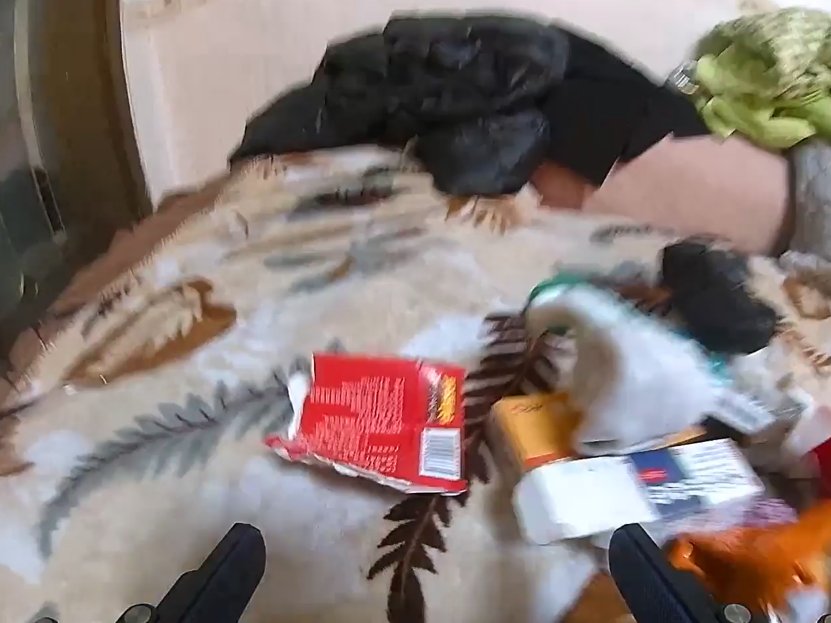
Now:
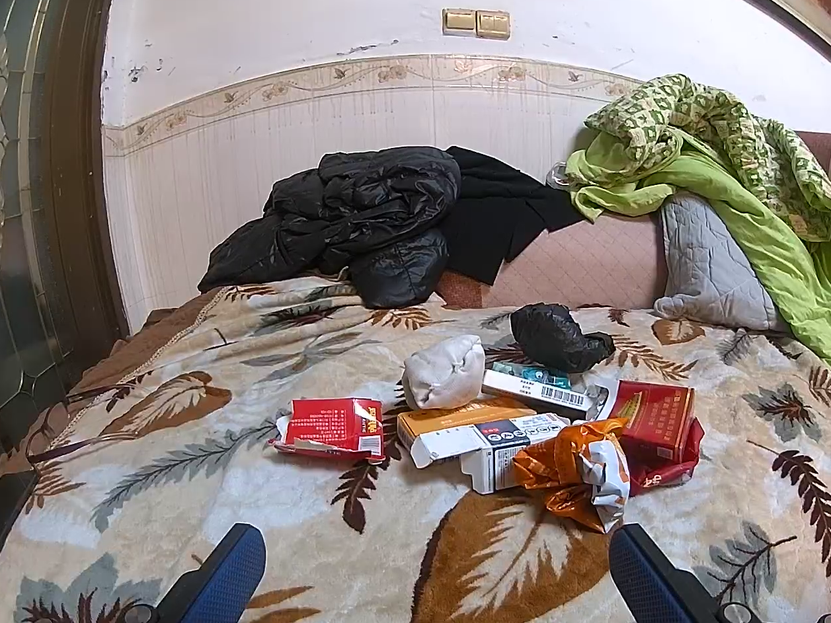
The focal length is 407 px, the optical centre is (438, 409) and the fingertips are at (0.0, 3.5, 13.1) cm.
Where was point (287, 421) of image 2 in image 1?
[305, 388]
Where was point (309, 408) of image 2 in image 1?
[342, 370]
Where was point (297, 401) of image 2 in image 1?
[324, 355]
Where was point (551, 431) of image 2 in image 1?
[734, 485]
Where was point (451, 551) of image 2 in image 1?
out of view
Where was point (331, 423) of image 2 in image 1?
[377, 400]
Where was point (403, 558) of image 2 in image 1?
out of view
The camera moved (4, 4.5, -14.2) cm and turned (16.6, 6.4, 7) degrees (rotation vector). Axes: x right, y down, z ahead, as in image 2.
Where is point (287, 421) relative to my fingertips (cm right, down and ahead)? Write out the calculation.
In image 1: (305, 388)
Lens distortion: small
Corrected for the turn = (305, 388) rotated by (-16.6, -6.4, -7) degrees = (253, 530)
Parallax in y = 530 - 421 = 109 px
Pixels from centre = 530 - 409 = 121 px
Depth = (focal length * move down - pixels from centre * move ahead) / parallax = (407 * 4.5 - 121 * (-14.2)) / 109 = (1831.5 - (-1718.2)) / 109 = 3549.7 / 109 = 32.6 cm
Right of the camera ~ -12.7 cm
Down from the camera ~ 1.0 cm
Offset = (right, down, depth) - fingertips = (-12.7, 1.0, 32.6) - (0.0, 3.5, 13.1) = (-12.7, -2.5, 19.5) cm
If I closed now, would that point be between the fingertips? no
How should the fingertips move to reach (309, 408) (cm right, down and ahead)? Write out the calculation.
In image 1: (342, 370)
Lens distortion: small
Corrected for the turn = (342, 370) rotated by (-16.6, -6.4, -7) degrees = (293, 505)
Parallax in y = 505 - 408 = 97 px
Pixels from centre = 505 - 409 = 96 px
Depth = (focal length * move down - pixels from centre * move ahead) / parallax = (407 * 4.5 - 96 * (-14.2)) / 97 = (1831.5 - (-1363.2)) / 97 = 3194.7 / 97 = 32.9 cm
Right of the camera ~ -10.8 cm
Down from the camera ~ -0.1 cm
Offset = (right, down, depth) - fingertips = (-10.8, -0.1, 32.9) - (0.0, 3.5, 13.1) = (-10.8, -3.6, 19.8) cm
If I closed now, would that point be between the fingertips? no
